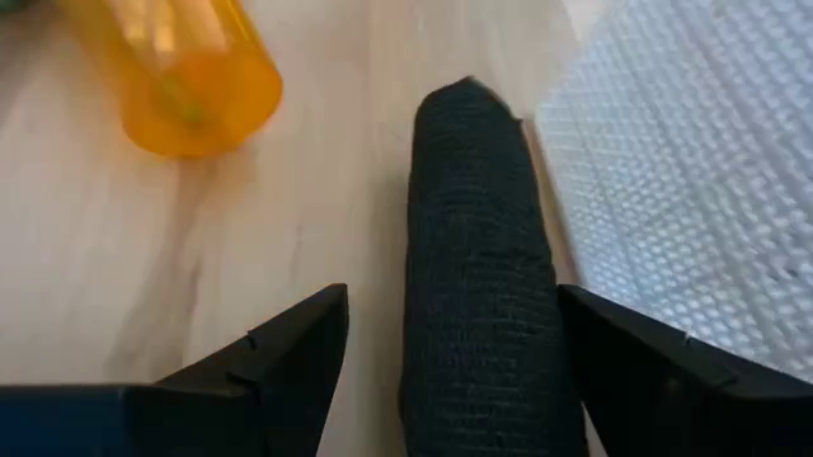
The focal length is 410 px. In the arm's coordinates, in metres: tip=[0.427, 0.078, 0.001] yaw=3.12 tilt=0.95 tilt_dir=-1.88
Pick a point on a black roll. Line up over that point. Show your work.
Black roll: pixel (477, 254)
Going straight down, the gripper lands at: (447, 300)
Error right in the image ≈ -0.004 m
Error up in the image ≈ 0.002 m
Image right, in the arm's axes = (cos(yaw), sin(yaw)) = (cos(3.12), sin(3.12)) = (-1.000, 0.022)
Image up, in the arm's axes = (-sin(yaw), cos(yaw)) = (-0.022, -1.000)
Move = error right * image right + error up * image up = -0.004 * (-1.000, 0.022) + 0.002 * (-0.022, -1.000) = (0.004, -0.002) m
New position = tip + move = (0.427, 0.078) + (0.004, -0.002) = (0.431, 0.076) m
Distance to move = sqrt(0.004^2 + (-0.002)^2) = 0.004 m
Lined up before moving (within 0.02 m)? 0.004 < 0.02, so yes
